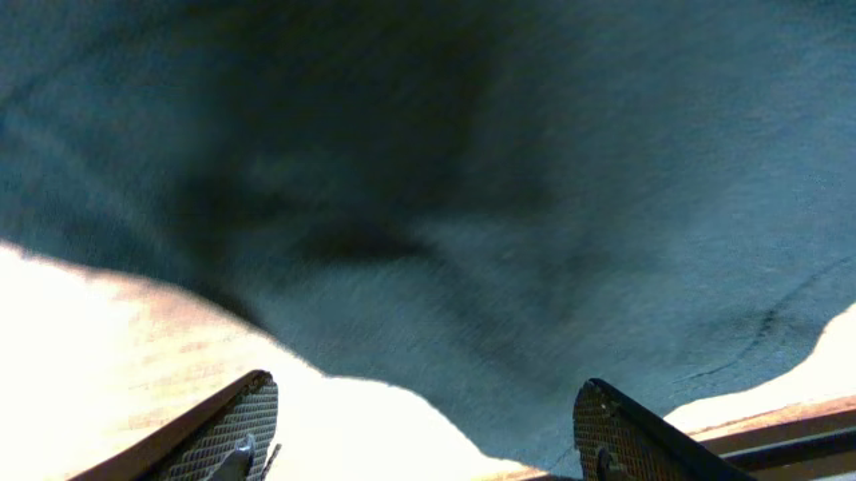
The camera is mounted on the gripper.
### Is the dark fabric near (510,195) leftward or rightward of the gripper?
Right

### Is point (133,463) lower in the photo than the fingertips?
Yes

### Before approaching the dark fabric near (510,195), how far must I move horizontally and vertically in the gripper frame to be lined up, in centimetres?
1.7 centimetres to the right; 4.1 centimetres up

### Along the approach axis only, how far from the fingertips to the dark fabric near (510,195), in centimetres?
1.4 centimetres

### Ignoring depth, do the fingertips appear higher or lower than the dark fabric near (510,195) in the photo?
Lower

